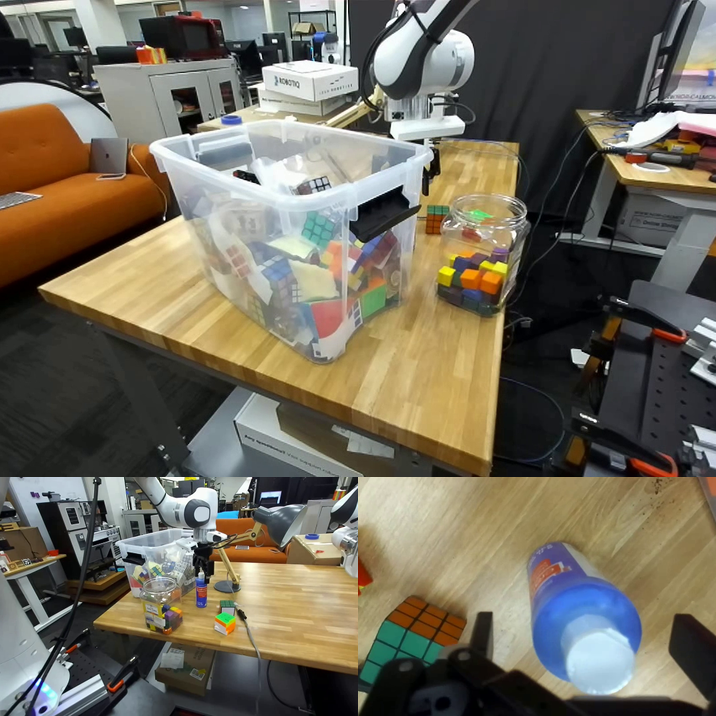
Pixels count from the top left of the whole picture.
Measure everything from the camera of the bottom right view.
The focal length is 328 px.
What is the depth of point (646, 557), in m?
0.275
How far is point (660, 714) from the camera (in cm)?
9.0
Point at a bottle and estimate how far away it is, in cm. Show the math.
Position in the image: (586, 605)
Edges: (539, 661), (612, 584)
Size in pixels = sqrt((612 - 539)**2 + (661 - 584)**2) = 106 px
Actual size ~ 4.8 cm
Distance from the camera = focal length * actual size / size in pixels = 328 * 4.8 / 106 = 14.9 cm
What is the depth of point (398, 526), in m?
0.269
